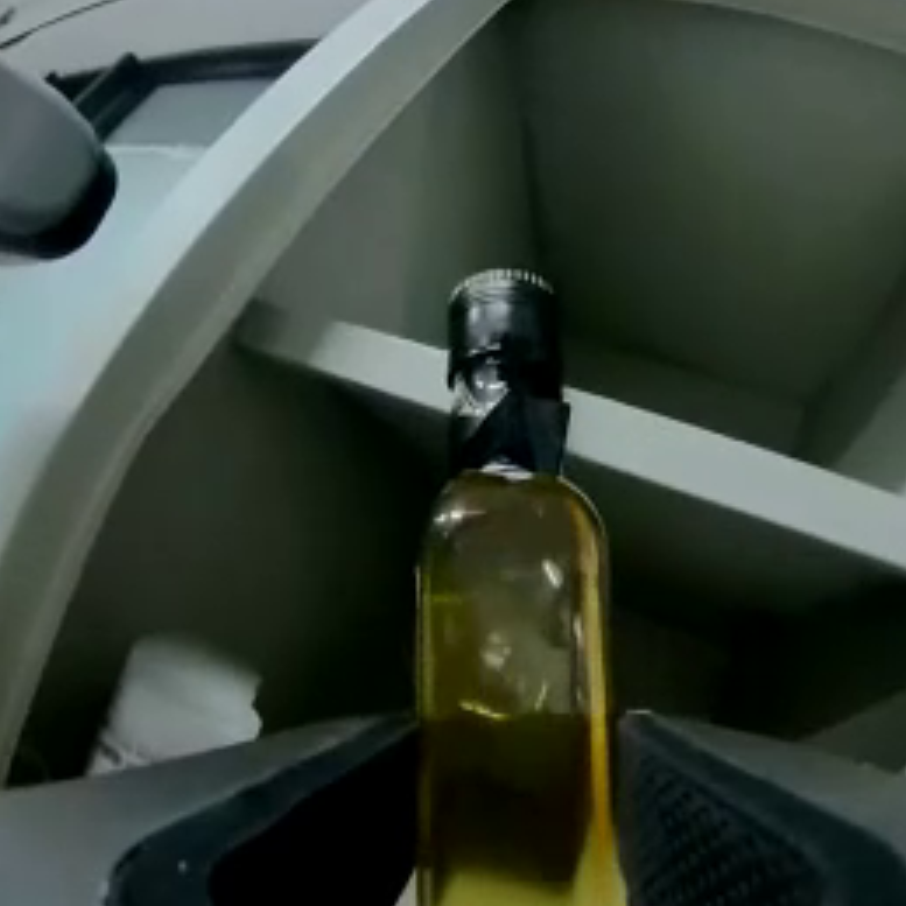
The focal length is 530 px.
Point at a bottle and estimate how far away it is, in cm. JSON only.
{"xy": [519, 792], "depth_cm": 8.7}
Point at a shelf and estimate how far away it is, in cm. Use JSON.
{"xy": [795, 501], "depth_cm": 14.0}
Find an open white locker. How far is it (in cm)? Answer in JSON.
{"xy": [778, 232], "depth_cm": 33.3}
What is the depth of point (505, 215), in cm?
37.6
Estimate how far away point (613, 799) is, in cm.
8.9
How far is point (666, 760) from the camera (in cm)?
7.6
